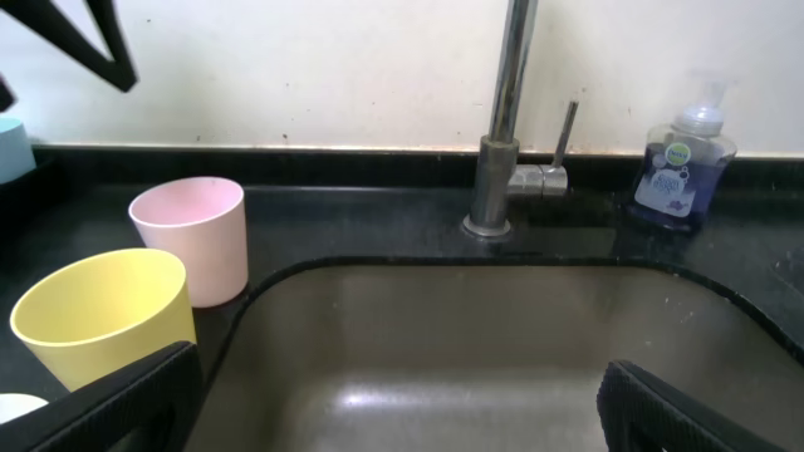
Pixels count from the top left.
If this image were shown on a transparent display and viewed from its front, is the yellow cup to the right or left of the faucet?
left
With view-space z negative in front of the camera, would the faucet or the yellow cup have a z of smaller magnitude? Answer the faucet or the yellow cup.
the yellow cup
As the wrist camera sees it, which direction, right or left, takes the gripper away from contact with the yellow cup?
right
If the yellow cup and the faucet swapped places, would the yellow cup end up farther from the camera than it is now?
yes
